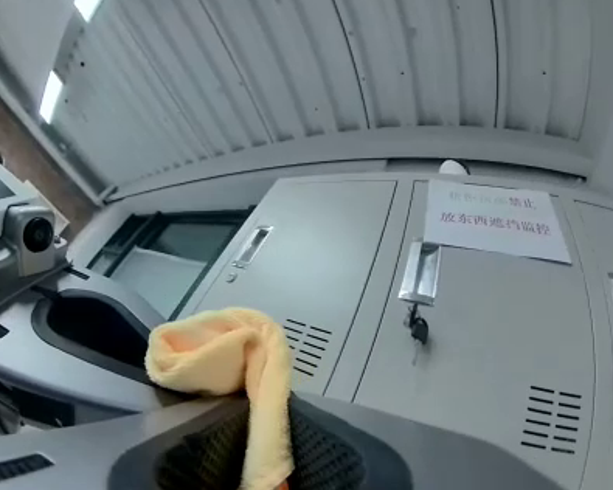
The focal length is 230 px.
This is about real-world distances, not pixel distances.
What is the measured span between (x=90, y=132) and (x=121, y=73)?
1.65m

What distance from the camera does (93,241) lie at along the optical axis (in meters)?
2.81

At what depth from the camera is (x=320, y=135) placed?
163.2cm

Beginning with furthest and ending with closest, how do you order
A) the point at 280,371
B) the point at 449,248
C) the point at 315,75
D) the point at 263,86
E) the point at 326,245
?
the point at 263,86 → the point at 315,75 → the point at 326,245 → the point at 449,248 → the point at 280,371

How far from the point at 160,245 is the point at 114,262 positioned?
67.6cm

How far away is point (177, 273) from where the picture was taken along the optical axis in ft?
6.00

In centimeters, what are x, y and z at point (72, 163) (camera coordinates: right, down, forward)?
(-413.0, -165.5, 296.0)

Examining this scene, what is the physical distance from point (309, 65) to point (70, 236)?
475.9 centimetres

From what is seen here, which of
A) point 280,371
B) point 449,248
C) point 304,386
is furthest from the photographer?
point 449,248

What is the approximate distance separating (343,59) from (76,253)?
13.392 ft

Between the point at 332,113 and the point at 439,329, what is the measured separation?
1555 mm

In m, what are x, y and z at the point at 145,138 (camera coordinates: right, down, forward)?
(-1.819, -1.307, 2.271)

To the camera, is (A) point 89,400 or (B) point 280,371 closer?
(A) point 89,400

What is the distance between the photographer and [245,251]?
1.444ft

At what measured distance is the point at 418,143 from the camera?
121.2 cm

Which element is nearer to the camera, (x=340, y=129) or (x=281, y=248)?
(x=281, y=248)

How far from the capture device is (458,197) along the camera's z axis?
37.1 cm

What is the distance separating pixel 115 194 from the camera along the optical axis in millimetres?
3468

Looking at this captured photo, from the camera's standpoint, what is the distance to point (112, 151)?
2.69m

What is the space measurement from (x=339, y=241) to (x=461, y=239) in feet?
0.60

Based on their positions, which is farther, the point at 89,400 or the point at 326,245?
the point at 326,245

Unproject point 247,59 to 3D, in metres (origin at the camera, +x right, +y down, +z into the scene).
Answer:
(-0.340, -1.240, 1.340)

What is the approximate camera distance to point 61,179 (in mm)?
2904
